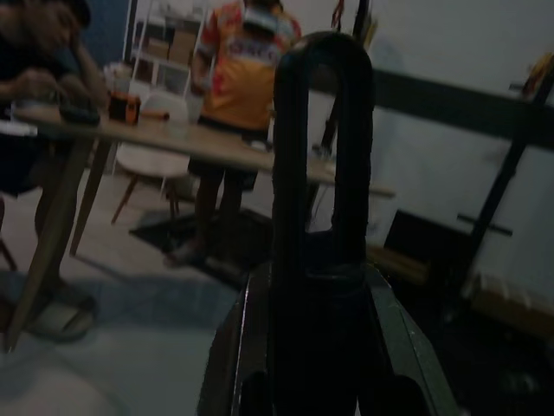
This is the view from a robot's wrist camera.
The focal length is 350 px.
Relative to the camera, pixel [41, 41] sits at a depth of 43.5 inches.
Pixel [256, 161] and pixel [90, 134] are 17.8 inches apart.
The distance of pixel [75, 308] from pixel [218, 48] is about 43.5 inches.
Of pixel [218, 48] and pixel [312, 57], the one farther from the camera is pixel [218, 48].
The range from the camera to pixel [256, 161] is 41.2 inches.
